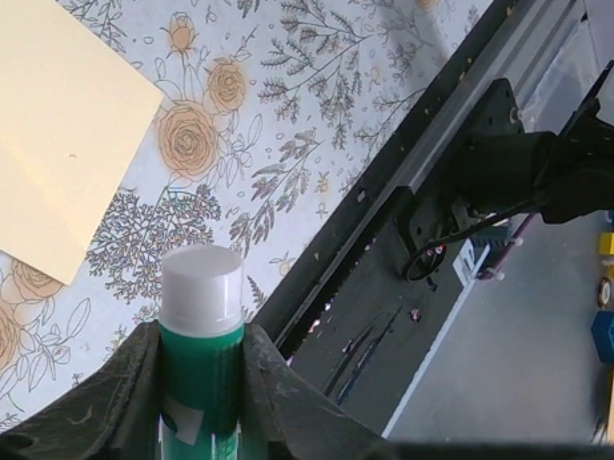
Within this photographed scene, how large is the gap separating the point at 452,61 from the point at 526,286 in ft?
0.805

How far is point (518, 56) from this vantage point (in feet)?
1.929

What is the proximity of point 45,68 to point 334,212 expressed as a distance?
8.44 inches

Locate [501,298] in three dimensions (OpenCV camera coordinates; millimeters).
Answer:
(180, 66, 577)

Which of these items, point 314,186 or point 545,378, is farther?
point 545,378

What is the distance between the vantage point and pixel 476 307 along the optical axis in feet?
1.770

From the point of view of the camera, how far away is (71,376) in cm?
25.5

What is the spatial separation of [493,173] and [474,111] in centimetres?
7.7

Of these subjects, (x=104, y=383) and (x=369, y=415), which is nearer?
(x=104, y=383)

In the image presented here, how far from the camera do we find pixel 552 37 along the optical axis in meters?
0.638

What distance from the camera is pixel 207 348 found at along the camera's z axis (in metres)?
0.120

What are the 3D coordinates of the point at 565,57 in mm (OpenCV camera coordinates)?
(265, -179, 664)

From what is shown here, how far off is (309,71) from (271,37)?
3.7 centimetres

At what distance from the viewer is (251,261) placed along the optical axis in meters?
0.340

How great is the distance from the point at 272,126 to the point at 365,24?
0.119 m

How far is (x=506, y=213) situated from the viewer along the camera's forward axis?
466 millimetres

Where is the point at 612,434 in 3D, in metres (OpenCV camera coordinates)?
(0.392, 0.268, 0.804)

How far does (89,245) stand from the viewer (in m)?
0.262

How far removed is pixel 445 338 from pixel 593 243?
337 mm

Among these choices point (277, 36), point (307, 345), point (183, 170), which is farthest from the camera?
point (307, 345)

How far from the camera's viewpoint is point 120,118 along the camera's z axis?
272 millimetres

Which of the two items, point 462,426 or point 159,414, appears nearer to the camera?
point 159,414

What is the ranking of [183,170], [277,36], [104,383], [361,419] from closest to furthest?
1. [104,383]
2. [183,170]
3. [277,36]
4. [361,419]
